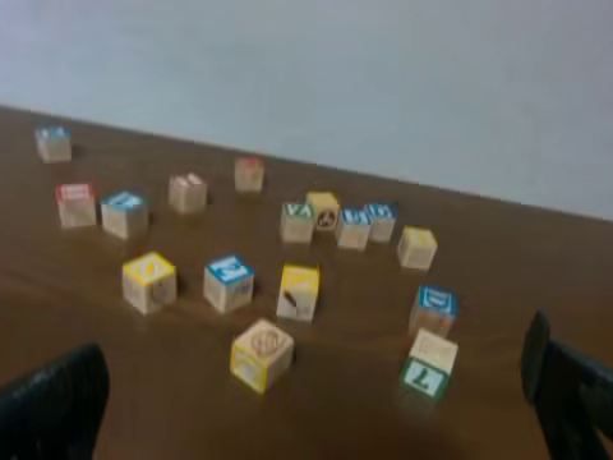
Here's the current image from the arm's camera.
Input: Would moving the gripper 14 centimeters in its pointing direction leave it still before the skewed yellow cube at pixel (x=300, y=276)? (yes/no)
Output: yes
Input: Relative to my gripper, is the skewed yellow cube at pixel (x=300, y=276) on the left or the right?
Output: left
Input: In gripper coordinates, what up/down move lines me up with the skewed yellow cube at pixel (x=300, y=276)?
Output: down by 10.6 centimeters
